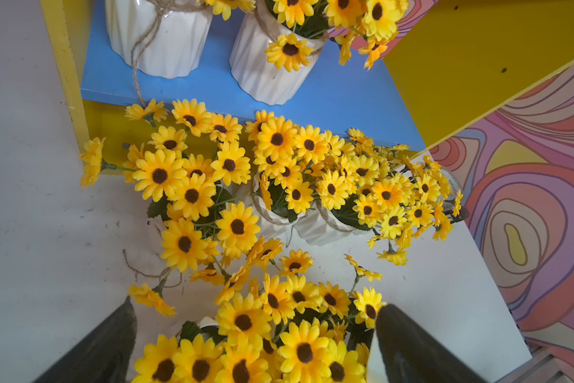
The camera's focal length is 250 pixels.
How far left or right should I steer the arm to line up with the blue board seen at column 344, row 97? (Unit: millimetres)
The arm's lateral step to align the jaws with the blue board seen at column 344, row 97 is 136 millimetres right.
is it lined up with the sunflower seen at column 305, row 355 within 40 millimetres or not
no
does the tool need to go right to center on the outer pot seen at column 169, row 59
no
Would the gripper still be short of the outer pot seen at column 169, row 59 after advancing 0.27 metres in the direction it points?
no
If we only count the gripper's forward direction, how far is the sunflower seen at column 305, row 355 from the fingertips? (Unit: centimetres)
For the fingertips to be even with the sunflower seen at column 305, row 355, the arm must advance 4.2 centimetres.
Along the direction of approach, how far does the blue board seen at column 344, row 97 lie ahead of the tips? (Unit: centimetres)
The along-axis distance from the fingertips to the blue board seen at column 344, row 97 works out to 32.2 centimetres.
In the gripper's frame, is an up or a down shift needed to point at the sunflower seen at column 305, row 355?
To aim directly at the sunflower seen at column 305, row 355, the end effector must shift, in its own frame, down.
